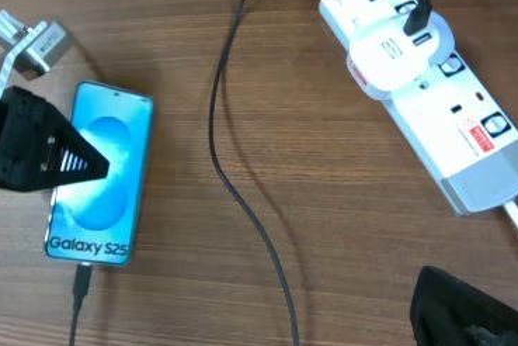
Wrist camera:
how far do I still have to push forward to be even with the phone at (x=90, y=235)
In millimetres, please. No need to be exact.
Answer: 217 millimeters
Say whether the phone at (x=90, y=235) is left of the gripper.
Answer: yes
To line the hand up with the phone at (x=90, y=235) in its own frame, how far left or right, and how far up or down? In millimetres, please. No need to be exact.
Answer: left: 83 millimeters / down: 161 millimeters
